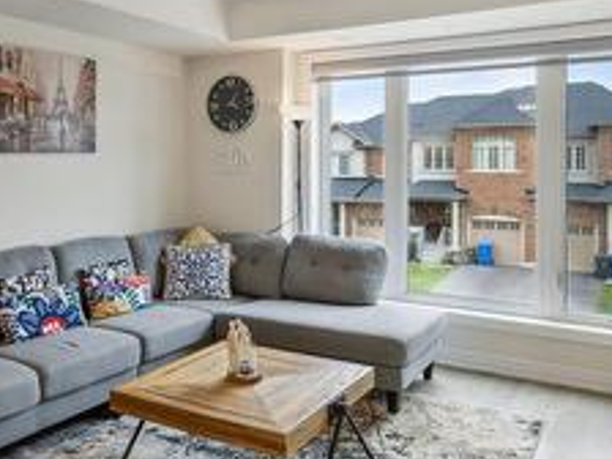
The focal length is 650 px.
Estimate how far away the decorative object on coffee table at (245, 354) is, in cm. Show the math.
Endpoints: (240, 319), (244, 383)
Actual span ≈ 27.1 cm
Span in the image = √((244 − 240)² + (383 − 319)²) = 64 px
Depth = focal length × actual span / span in the image = 650 × 27.1 / 64 = 275.2 cm
